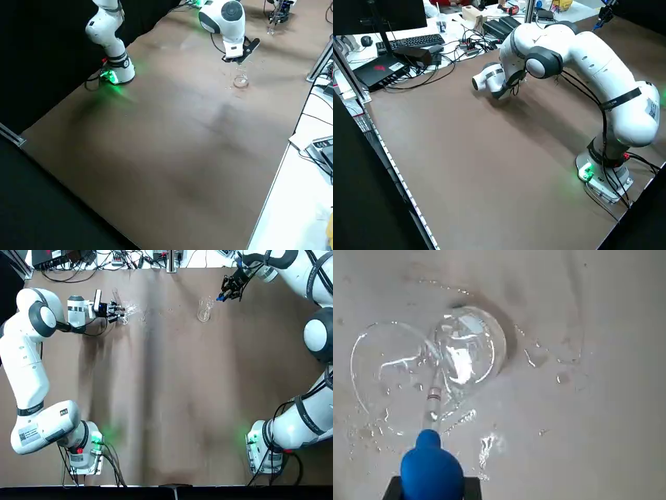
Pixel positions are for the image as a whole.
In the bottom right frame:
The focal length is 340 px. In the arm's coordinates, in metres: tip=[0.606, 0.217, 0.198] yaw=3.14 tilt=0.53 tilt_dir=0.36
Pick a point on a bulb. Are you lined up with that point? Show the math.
Bulb: at (432, 482)
Spot straight below the gripper: (548, 377)
Gap right in the image ≈ 0.008 m, after correcting for the viewing angle (in raw pixels, the point is left of the landing spot)
Gap up in the image ≈ 0.017 m, after correcting for the viewing angle (in raw pixels, the point is below the landing spot)
Image right, in the arm's axes = (cos(yaw), sin(yaw)) = (cos(3.14), sin(3.14)) = (-1.000, 0.002)
Image up, in the arm's axes = (-sin(yaw), cos(yaw)) = (-0.002, -1.000)
Move = gap right * image right + gap up * image up = 0.008 * (-1.000, 0.002) + 0.017 * (-0.002, -1.000) = (-0.008, -0.017) m
Goal = tip + move = (0.606, 0.217) + (-0.008, -0.017) = (0.598, 0.200) m
Length of the move = sqrt((-0.008)^2 + (-0.017)^2) = 0.019 m
Lined up (within 0.02 m)? 0.019 < 0.02, so yes
